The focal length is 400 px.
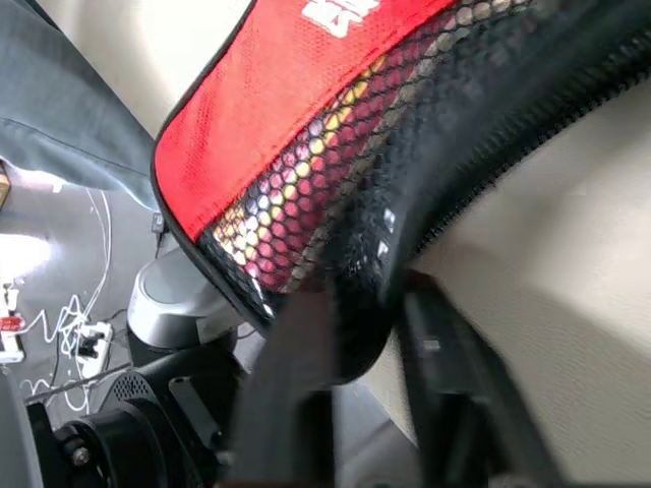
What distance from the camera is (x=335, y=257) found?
9.7 centimetres

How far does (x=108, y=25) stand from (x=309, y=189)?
26.2 cm

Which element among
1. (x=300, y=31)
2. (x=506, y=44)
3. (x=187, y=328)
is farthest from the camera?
(x=187, y=328)

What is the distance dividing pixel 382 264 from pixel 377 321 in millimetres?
12

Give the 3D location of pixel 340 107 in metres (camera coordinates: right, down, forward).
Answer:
(0.005, -0.037, 0.108)

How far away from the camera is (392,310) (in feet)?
0.276

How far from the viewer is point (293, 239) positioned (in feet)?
0.326

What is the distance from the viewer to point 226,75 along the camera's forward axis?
0.115 m

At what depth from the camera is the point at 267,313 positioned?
10.5 cm

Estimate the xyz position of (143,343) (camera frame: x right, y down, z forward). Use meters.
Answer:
(-0.128, 0.072, 0.289)

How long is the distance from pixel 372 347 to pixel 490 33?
70 millimetres

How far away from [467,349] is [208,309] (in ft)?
0.807

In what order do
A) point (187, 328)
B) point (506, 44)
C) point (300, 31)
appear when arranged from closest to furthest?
point (506, 44)
point (300, 31)
point (187, 328)

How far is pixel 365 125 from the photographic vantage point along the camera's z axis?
103 mm

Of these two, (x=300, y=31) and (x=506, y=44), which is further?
(x=300, y=31)

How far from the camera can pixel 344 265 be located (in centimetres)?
9.6

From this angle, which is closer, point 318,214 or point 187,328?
point 318,214

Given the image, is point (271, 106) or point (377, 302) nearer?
point (377, 302)

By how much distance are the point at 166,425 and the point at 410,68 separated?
0.192 metres

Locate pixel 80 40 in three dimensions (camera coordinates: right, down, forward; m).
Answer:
(-0.183, -0.155, 0.302)

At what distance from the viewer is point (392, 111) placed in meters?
0.098

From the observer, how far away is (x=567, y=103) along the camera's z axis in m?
0.086

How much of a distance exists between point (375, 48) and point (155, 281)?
0.811 ft
